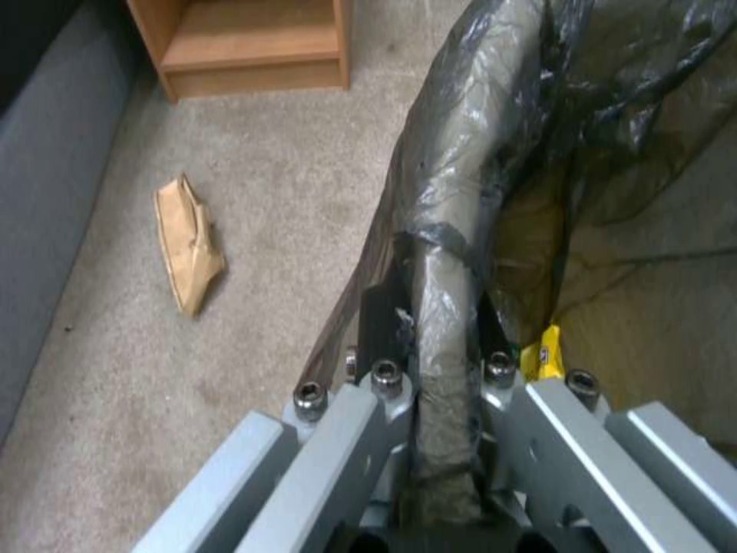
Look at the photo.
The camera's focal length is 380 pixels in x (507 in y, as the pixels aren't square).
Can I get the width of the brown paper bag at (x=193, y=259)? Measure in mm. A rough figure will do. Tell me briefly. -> 82 mm wide.
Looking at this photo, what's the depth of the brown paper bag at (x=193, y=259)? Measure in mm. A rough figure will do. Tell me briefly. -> Maybe 570 mm.
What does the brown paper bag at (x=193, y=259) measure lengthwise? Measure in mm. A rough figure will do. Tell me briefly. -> Maybe 184 mm.
